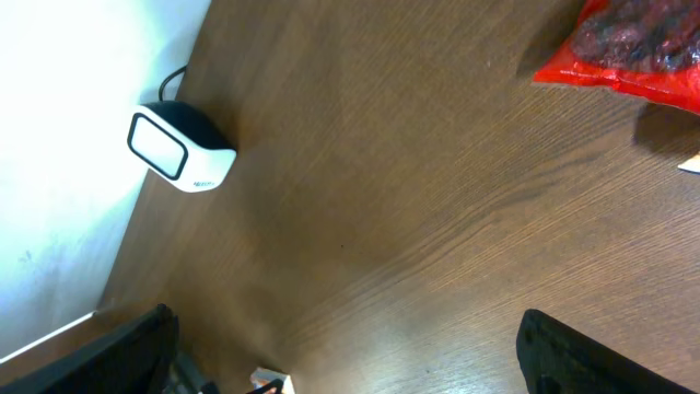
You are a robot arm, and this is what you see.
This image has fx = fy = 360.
What direction, left or right, puts the gripper in line with the red snack bag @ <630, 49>?

Should be right.

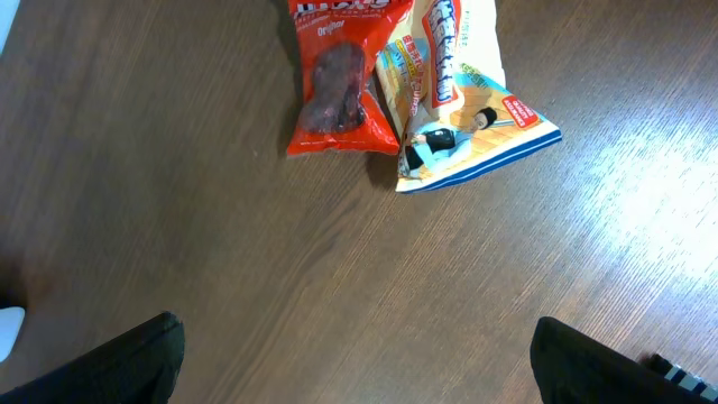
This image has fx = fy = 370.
What direction, left or right, puts the gripper in line with the packet @ <469, 129>?

Should be right.

